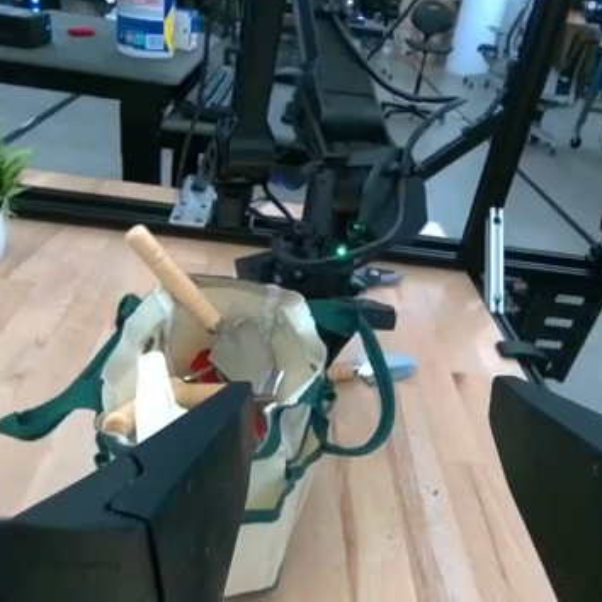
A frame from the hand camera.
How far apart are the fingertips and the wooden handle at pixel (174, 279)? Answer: 30.9 centimeters
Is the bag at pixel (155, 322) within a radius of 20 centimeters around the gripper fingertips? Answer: no
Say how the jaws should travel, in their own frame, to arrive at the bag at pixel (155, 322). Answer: 12.2 centimeters left, 8.7 centimeters down and 25.4 centimeters forward
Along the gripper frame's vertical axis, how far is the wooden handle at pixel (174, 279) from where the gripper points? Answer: 6.5 centimeters down
